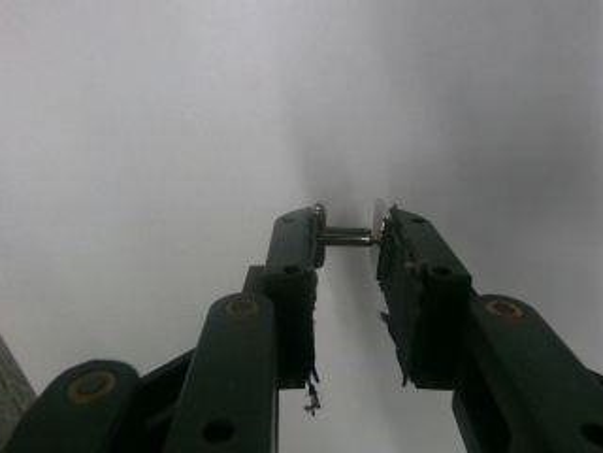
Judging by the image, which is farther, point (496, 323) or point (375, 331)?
point (375, 331)

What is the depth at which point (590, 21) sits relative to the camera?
0.361ft

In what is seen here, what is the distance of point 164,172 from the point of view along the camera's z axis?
12.8 cm

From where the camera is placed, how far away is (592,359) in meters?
0.145

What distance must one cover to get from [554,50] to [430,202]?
5.4 cm

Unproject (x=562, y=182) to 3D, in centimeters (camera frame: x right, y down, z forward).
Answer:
(8.1, -1.4, 12.5)

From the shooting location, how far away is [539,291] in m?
0.137

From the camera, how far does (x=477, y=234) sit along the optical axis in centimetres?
13.1

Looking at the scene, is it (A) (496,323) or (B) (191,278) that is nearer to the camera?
(A) (496,323)

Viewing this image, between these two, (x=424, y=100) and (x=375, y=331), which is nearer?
(x=424, y=100)

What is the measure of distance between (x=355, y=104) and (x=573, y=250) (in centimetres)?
8.6

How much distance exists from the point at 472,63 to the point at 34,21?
0.405 feet

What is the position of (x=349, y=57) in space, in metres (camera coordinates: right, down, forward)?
(0.014, -0.048, 0.115)

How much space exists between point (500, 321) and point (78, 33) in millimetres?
128

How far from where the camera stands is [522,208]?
128 millimetres

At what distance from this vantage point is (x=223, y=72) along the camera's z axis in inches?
4.63

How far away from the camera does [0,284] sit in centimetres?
14.2

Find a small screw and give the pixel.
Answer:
(347, 234)
